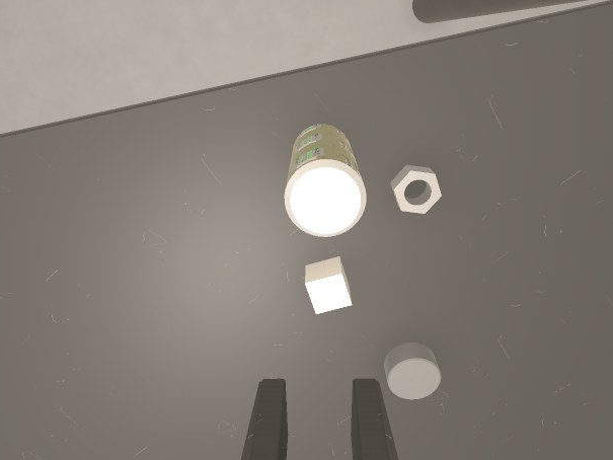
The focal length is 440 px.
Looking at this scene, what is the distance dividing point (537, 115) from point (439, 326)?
0.235m

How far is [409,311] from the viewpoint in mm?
469

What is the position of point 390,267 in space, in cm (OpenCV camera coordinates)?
(8.7, 3.9, 44.8)

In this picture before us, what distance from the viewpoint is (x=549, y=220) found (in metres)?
0.425

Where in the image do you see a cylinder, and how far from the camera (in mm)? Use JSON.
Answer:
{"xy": [411, 371], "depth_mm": 465}

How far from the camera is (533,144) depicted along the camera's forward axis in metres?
0.396

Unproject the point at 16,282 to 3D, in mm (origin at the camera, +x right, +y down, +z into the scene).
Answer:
(-304, 55, 461)

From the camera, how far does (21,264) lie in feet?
1.485

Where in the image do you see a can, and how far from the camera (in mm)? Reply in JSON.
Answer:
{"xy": [324, 182], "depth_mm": 274}

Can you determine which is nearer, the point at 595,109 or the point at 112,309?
the point at 595,109

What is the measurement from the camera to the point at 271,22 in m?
1.129

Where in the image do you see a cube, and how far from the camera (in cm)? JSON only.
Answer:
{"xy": [327, 285], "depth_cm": 41.5}

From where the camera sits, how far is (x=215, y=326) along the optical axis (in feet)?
1.575

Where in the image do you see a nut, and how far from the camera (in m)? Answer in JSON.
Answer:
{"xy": [424, 198], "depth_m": 0.407}

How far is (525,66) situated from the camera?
0.370m

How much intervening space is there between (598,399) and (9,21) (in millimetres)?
1472

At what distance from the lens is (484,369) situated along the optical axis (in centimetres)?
49.9

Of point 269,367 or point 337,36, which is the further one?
point 337,36

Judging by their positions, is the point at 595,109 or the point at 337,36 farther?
the point at 337,36

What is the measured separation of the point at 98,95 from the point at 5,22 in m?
0.272

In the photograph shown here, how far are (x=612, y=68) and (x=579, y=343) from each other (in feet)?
0.957
